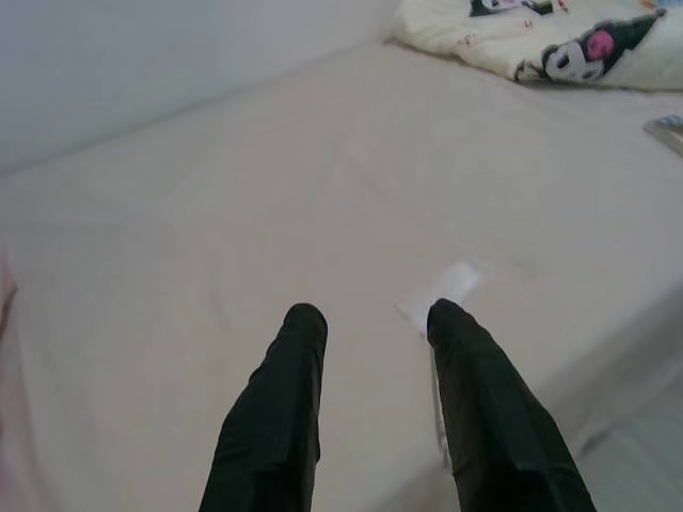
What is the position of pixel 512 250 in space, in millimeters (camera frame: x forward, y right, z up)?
(532, 202, 3)

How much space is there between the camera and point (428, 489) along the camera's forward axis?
38.9 cm

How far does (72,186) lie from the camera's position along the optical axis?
79.7 cm

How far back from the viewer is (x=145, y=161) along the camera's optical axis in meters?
0.813

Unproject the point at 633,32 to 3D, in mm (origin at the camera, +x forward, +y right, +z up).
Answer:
(712, 468, 359)

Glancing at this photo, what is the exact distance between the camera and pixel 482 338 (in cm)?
8.7

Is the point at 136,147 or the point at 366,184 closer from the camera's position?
the point at 366,184

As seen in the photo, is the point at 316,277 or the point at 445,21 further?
the point at 445,21

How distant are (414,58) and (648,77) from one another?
1.459ft

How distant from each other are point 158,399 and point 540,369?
0.388 meters

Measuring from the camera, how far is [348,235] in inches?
23.04

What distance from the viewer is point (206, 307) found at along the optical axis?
528mm

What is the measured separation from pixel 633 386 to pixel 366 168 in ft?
1.549

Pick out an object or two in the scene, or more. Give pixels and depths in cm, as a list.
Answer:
- wrapper (443, 290): 50.2 cm

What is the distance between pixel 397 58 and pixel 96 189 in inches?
26.65

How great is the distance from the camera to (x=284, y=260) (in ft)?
1.862

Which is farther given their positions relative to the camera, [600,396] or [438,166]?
[438,166]

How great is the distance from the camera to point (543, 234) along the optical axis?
544mm
